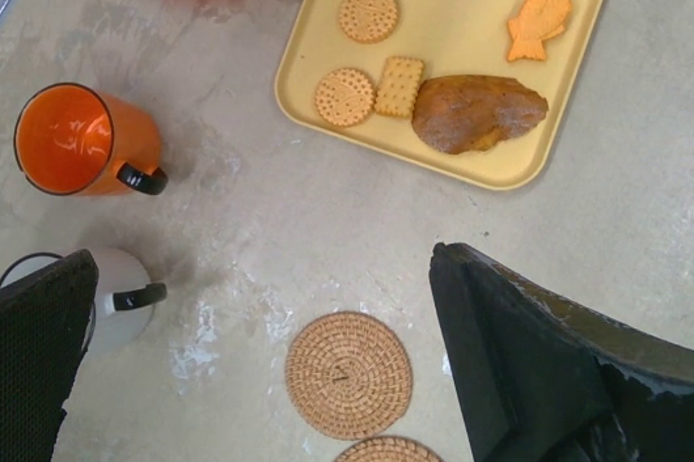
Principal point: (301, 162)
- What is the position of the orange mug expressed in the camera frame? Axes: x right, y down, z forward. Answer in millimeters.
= -184, -16, 482
